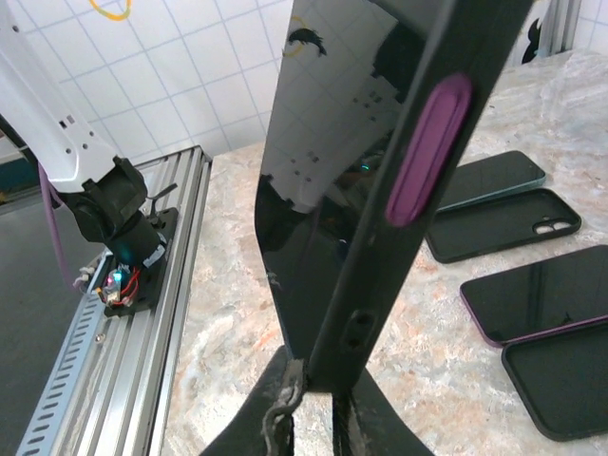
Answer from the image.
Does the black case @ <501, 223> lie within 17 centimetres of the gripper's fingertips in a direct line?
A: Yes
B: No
B

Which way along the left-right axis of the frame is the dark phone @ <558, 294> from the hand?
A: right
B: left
A

